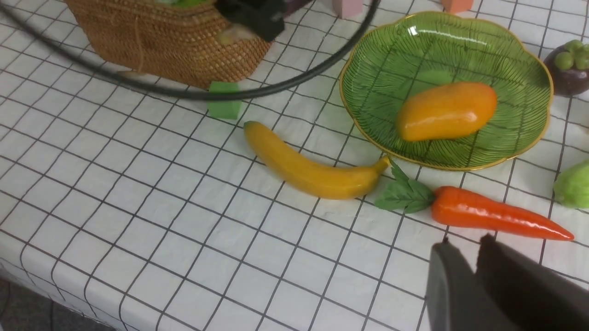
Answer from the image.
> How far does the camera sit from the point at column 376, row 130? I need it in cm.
approximately 52.7 centimetres
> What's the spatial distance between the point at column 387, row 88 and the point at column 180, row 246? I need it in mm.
approximately 333 millimetres
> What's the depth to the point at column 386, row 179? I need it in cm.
approximately 49.4 centimetres
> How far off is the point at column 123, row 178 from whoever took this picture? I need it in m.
approximately 0.523 metres
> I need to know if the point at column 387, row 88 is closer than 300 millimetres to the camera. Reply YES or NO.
NO
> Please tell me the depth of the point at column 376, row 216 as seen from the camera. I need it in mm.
approximately 472 millimetres
